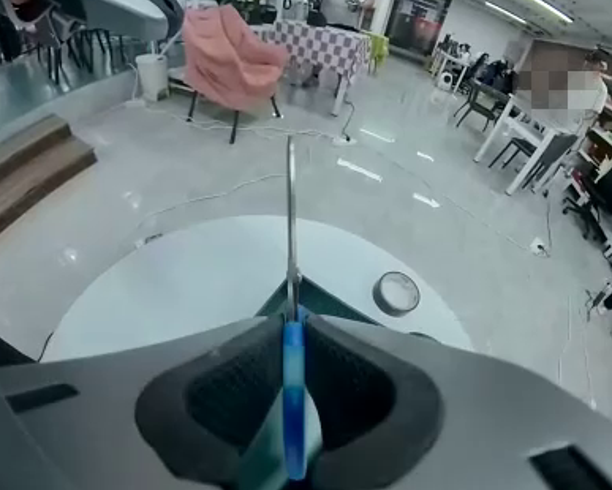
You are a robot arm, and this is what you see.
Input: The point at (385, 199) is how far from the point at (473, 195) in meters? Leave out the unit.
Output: 1.41
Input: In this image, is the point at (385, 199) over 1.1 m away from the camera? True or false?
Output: true
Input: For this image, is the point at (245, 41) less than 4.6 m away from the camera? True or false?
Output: true
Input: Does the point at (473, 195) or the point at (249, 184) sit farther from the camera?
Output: point at (473, 195)
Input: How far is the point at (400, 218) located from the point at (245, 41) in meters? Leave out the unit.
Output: 2.64
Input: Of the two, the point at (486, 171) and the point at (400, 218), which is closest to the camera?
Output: point at (400, 218)
